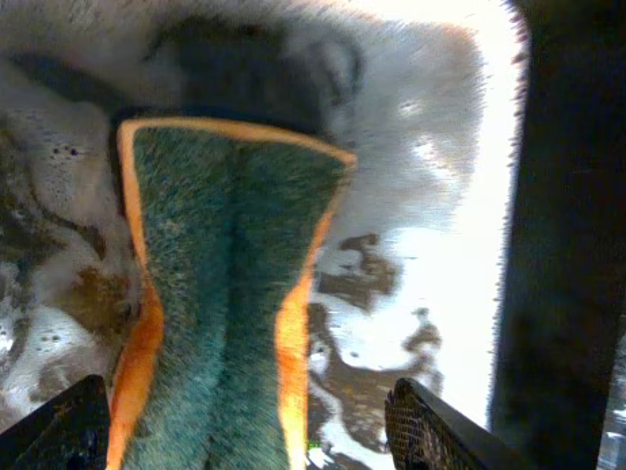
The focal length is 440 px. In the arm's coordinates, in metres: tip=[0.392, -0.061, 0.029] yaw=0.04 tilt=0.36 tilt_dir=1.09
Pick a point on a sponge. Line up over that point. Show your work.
Sponge: pixel (232, 183)
Spot straight below the gripper: (238, 381)
Error right in the picture ≈ -0.001 m
Error up in the picture ≈ 0.046 m
Picture right, in the arm's axes = (cos(yaw), sin(yaw)) = (cos(0.04), sin(0.04)) = (0.999, 0.040)
Picture up, in the arm's axes = (-sin(yaw), cos(yaw)) = (-0.040, 0.999)
Move = error right × picture right + error up × picture up = -0.001 × (0.999, 0.040) + 0.046 × (-0.040, 0.999) = (-0.003, 0.046) m
Target = tip + move = (0.392, -0.061) + (-0.003, 0.046) = (0.389, -0.015) m
Distance to move = √((-0.003)² + 0.046²) = 0.046 m
Lined up to begin with (within 0.02 m)? 0.046 ≥ 0.02, so no
